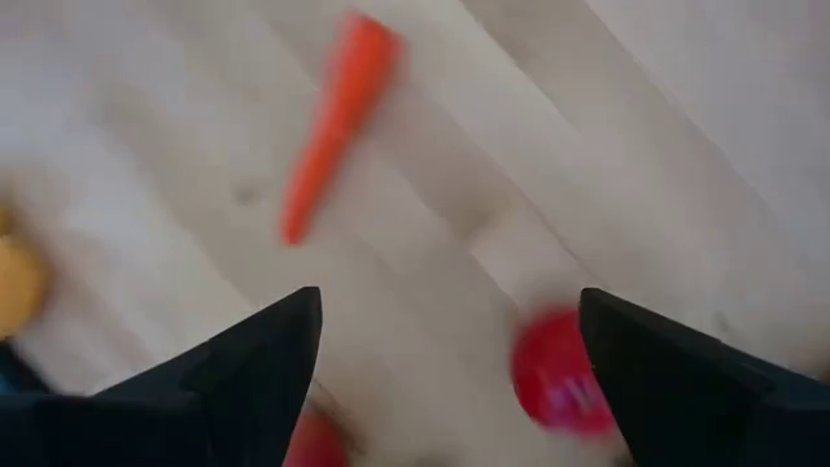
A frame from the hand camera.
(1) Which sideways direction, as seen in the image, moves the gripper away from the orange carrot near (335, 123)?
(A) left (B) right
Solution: (B)
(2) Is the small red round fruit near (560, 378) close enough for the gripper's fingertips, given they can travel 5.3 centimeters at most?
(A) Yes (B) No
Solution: (B)
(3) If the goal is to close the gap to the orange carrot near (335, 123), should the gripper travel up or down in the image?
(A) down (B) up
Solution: (B)
